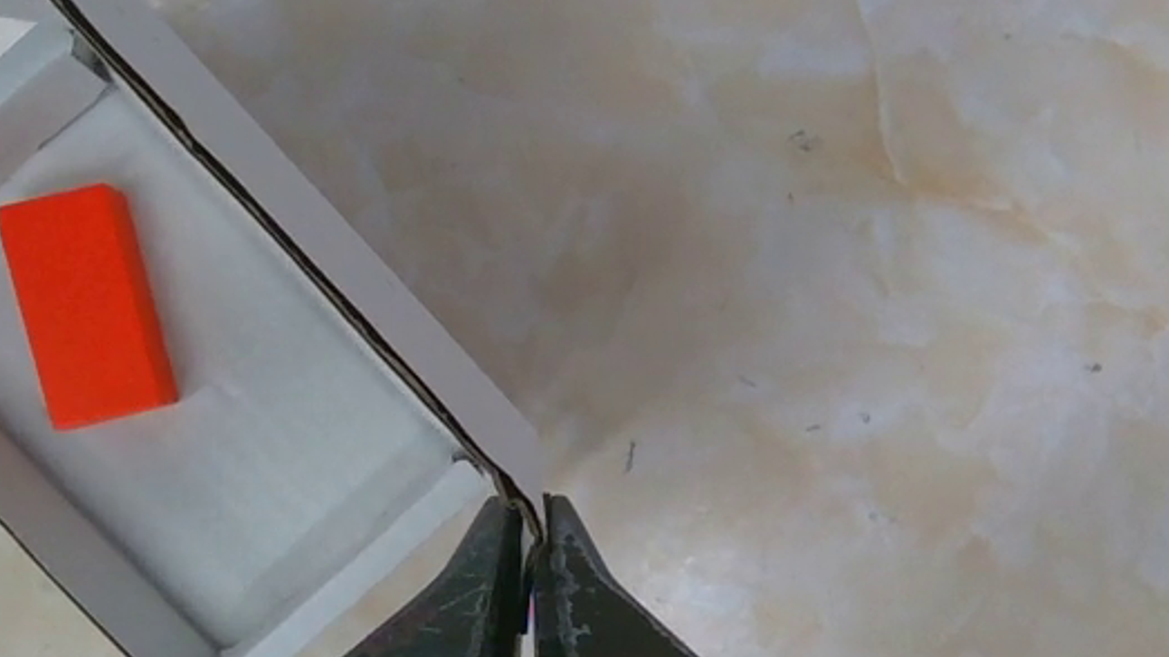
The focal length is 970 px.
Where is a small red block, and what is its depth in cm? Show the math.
Location: (72, 253)
Opposite edges: (57, 196), (115, 416)
Size in pixels = sqrt((115 - 57)**2 + (416 - 196)**2) = 228 px
Actual size ~ 5.0 cm
Distance from the camera = focal length * actual size / size in pixels = 970 * 5.0 / 228 = 21.3 cm
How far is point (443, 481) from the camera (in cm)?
22.8
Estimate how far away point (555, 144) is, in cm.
22.2
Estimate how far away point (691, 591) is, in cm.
23.6
